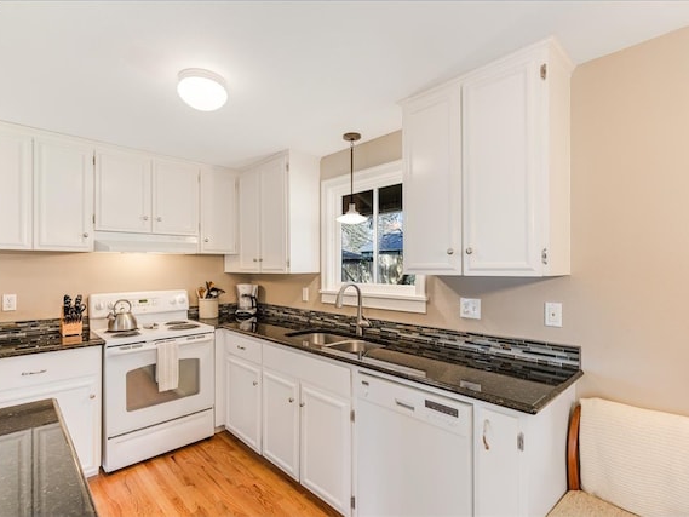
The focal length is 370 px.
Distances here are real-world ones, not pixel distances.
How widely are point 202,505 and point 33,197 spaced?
224cm

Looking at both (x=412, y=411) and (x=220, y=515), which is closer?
(x=412, y=411)

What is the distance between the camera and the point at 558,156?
1.68 meters

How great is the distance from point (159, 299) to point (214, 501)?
167 cm

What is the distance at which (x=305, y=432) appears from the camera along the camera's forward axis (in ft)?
7.27

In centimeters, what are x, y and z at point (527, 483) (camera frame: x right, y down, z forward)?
(66, 82, 137)

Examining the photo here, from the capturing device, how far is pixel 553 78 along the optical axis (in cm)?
164

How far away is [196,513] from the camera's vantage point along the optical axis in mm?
2080

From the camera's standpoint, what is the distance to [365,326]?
262cm

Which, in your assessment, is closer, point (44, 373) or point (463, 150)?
point (463, 150)

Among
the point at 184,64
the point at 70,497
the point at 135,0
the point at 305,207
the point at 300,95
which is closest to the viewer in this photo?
the point at 70,497

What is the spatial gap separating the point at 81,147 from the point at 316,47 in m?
2.02

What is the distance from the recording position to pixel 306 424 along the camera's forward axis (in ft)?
7.24

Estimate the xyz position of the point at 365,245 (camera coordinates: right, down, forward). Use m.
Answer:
(0.16, -0.10, 2.89)

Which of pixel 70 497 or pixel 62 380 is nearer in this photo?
pixel 70 497

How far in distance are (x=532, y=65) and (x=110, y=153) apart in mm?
2763

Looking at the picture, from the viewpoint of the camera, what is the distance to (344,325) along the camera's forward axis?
287 cm

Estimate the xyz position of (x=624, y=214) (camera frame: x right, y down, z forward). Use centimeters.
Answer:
(122, -19, 166)

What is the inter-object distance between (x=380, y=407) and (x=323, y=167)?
1.99 meters

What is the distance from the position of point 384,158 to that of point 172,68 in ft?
4.73

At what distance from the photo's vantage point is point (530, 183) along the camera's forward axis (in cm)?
161

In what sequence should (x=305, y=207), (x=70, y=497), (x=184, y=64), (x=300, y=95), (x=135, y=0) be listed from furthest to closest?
(x=305, y=207), (x=300, y=95), (x=184, y=64), (x=135, y=0), (x=70, y=497)

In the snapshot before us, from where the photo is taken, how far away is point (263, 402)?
101 inches
